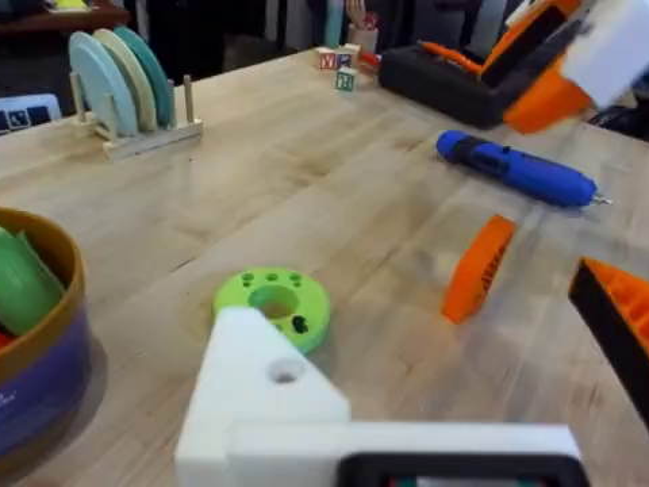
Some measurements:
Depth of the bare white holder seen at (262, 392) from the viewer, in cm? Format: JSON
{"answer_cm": 10.5}
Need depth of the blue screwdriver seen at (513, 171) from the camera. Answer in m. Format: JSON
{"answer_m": 0.608}
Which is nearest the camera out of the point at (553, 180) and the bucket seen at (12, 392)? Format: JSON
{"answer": "bucket seen at (12, 392)"}
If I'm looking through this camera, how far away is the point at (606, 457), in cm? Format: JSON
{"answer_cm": 32.1}
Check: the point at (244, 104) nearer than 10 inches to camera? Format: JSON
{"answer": false}
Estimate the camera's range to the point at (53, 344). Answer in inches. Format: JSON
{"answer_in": 9.7}
